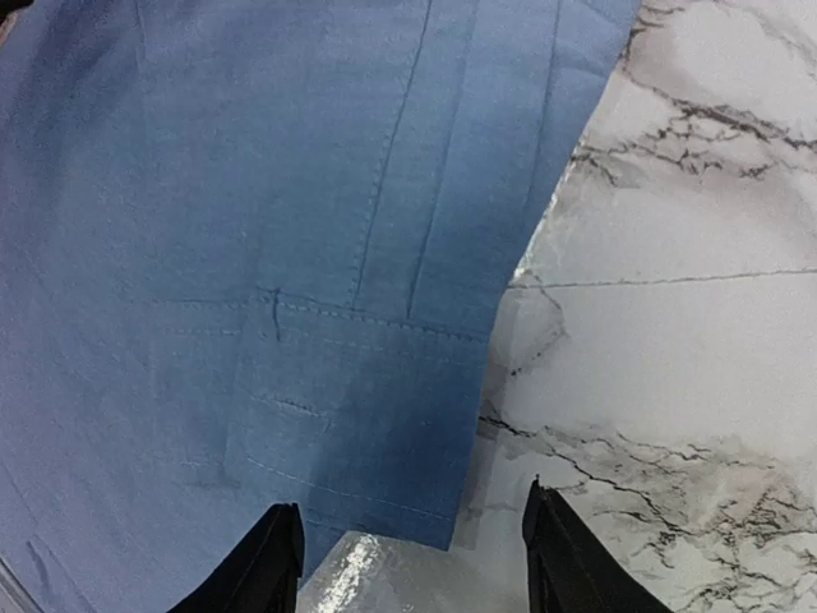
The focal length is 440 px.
**How much space is there between your fingertips and the blue cloth @ (273, 203)?
[A] 6.1 cm [B] 9.0 cm [C] 4.1 cm [D] 13.3 cm**
B

